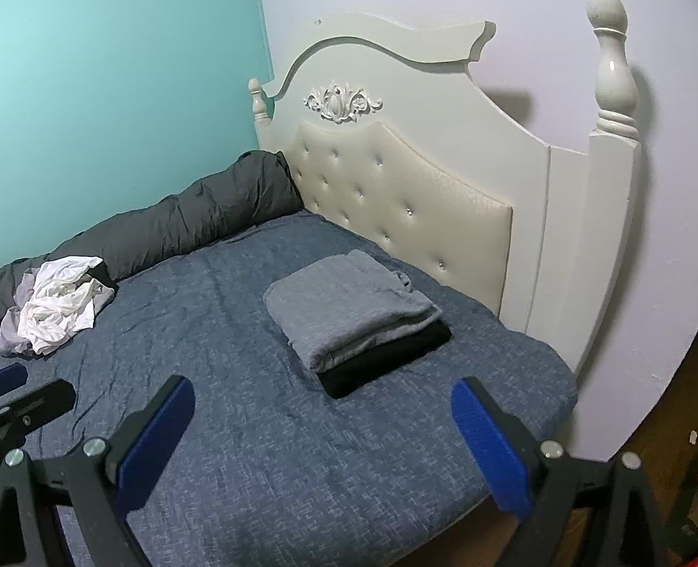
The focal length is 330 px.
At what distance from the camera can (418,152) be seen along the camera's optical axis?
610mm

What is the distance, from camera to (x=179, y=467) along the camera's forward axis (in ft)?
1.296

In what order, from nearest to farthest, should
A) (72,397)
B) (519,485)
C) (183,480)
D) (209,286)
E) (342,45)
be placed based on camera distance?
(519,485)
(72,397)
(183,480)
(342,45)
(209,286)

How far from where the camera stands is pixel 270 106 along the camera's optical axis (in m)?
1.255

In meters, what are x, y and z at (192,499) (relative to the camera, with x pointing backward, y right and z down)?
(-0.344, -0.210, 0.300)

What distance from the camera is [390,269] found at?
74.5cm

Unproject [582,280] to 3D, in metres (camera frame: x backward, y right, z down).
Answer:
(-0.394, 0.345, -0.007)

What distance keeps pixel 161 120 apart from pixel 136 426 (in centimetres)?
140.7

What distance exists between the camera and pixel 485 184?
1.663ft

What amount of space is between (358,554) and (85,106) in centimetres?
157.9

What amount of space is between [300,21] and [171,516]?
135.5cm

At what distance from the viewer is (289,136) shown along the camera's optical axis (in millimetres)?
1079

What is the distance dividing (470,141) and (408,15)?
13.30 inches

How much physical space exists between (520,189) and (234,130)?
121.7 cm

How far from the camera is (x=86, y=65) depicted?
765 mm

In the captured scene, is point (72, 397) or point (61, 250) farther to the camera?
point (61, 250)

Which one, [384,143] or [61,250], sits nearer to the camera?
[384,143]

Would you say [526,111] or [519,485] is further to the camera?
[526,111]

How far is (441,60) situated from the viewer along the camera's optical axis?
0.435 m

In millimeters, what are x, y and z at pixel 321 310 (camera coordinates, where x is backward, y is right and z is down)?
(-536, -45, 45)

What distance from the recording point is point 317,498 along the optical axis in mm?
344

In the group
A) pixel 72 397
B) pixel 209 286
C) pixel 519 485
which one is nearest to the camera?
pixel 519 485

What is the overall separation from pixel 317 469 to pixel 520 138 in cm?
54.7
